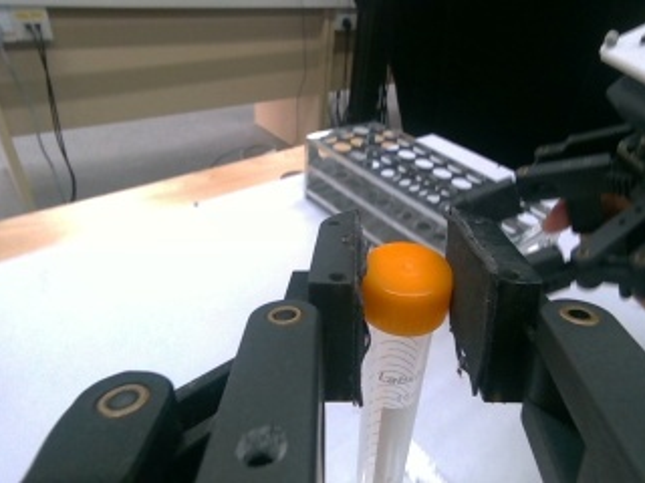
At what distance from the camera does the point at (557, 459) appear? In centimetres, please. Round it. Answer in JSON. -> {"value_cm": 6}
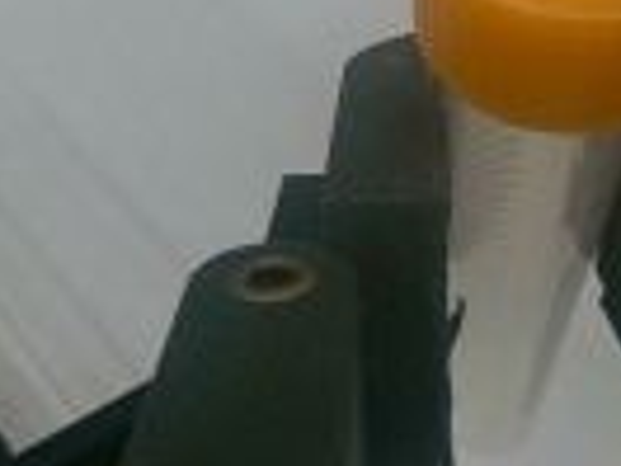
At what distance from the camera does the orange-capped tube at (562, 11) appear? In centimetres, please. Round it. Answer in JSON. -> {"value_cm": 5}
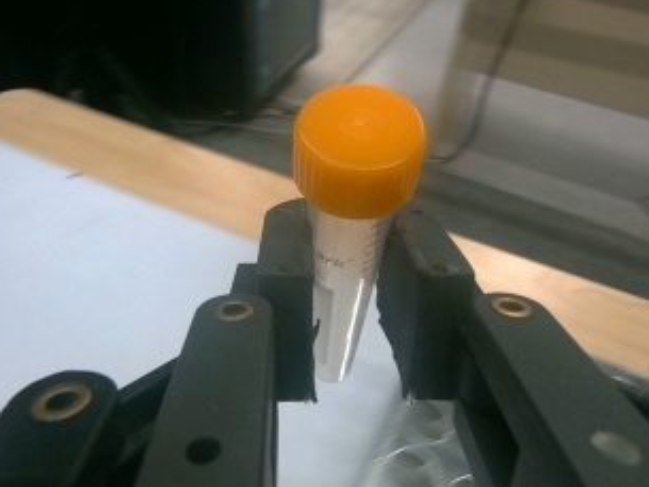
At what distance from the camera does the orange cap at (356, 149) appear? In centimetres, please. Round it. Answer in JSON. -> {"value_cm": 6}
